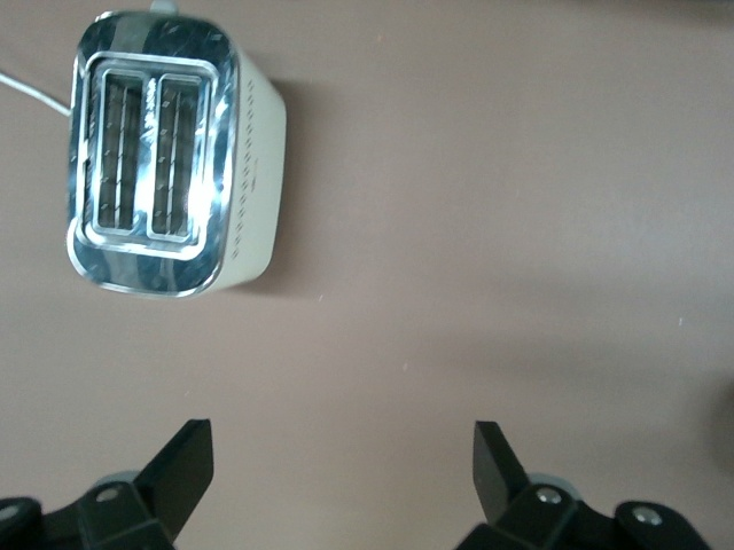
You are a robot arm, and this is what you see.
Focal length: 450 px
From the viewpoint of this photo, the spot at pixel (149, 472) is 11.8cm away.
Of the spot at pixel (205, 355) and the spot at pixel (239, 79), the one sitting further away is the spot at pixel (205, 355).
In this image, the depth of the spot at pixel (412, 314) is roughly 56.3cm.
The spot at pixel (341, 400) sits 58.1cm from the camera.
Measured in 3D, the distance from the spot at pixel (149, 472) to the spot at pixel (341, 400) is 47.6cm.
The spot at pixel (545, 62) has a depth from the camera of 52.6cm.
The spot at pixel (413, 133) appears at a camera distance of 54.4cm.
